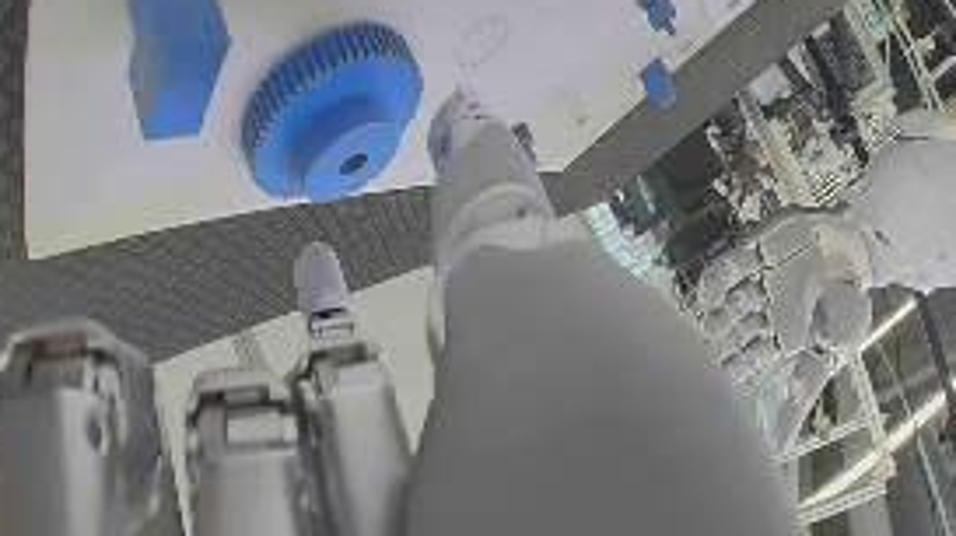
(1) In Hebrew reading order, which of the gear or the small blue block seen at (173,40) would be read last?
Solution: the small blue block
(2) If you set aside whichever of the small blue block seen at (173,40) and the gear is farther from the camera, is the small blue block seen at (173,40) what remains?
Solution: yes
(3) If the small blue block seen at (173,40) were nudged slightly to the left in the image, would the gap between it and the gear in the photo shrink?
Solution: no
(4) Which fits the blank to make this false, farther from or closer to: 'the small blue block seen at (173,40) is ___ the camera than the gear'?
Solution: farther from
